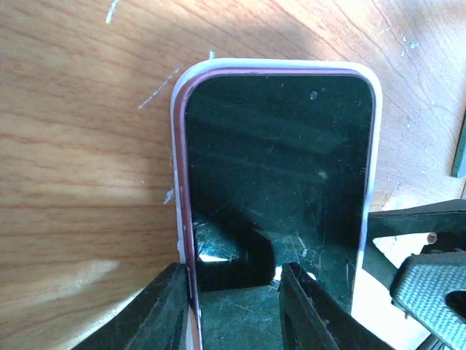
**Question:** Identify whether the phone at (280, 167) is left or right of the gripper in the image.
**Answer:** To line up with the phone at (280, 167), the gripper must shift right.

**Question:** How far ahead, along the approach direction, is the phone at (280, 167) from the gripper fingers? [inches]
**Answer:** Depth-wise, along the approach, the phone at (280, 167) lies in front of the fingers by 0.6 inches.

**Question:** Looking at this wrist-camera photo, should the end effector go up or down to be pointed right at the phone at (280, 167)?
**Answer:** Pointing the TCP at the phone at (280, 167) means moving it in the image up.

